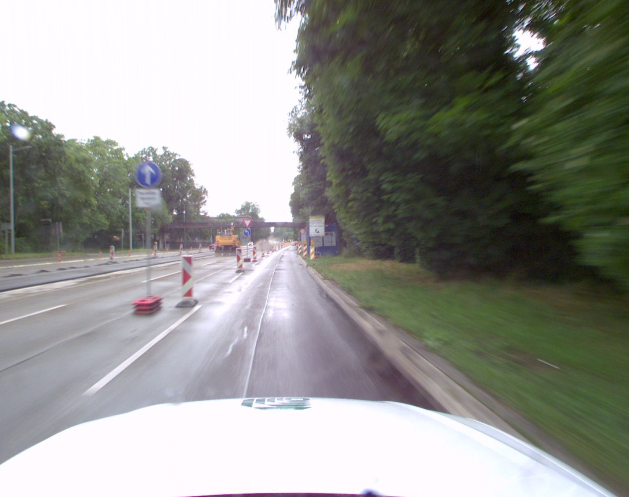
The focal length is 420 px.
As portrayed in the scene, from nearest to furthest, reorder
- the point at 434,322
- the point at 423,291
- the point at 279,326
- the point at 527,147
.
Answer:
the point at 527,147 → the point at 434,322 → the point at 279,326 → the point at 423,291

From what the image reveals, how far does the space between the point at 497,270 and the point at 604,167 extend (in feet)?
23.3

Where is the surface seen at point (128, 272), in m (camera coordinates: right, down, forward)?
(-10.43, 1.33, 22.20)

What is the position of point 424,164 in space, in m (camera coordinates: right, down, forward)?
(2.59, -2.01, 10.37)

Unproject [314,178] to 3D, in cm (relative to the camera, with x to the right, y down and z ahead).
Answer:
(-22, -737, 4471)

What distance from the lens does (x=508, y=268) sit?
11.2 meters

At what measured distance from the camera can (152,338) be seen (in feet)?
21.9

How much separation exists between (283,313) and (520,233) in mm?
6056

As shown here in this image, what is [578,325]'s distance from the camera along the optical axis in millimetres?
6565

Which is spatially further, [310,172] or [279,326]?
[310,172]

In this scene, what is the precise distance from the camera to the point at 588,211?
4754 mm

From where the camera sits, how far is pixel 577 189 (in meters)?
4.81

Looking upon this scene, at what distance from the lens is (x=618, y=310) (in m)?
7.54

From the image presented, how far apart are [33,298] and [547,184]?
40.5ft

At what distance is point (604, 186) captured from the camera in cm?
474

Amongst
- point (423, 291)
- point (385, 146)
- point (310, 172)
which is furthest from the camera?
point (310, 172)

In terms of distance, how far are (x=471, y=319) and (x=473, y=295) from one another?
69.0 inches

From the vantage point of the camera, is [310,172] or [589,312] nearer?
[589,312]

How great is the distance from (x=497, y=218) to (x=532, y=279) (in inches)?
106

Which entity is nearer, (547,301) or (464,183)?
(547,301)

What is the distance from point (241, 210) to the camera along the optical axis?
3389cm

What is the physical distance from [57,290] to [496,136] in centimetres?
1349

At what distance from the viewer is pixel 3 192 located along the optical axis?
1517 inches
